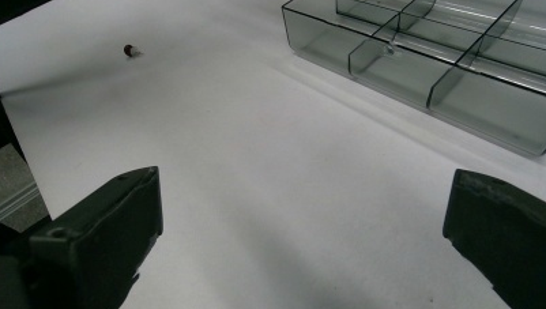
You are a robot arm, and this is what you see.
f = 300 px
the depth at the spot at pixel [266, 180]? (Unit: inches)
around 7 inches
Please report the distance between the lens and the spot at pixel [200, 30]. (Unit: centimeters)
around 31 centimeters
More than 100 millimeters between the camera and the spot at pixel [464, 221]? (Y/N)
N
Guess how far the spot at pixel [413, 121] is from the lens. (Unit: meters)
around 0.19 meters
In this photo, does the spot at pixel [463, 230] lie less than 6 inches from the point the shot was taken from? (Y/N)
Y
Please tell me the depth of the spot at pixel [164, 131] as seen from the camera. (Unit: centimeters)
around 23 centimeters
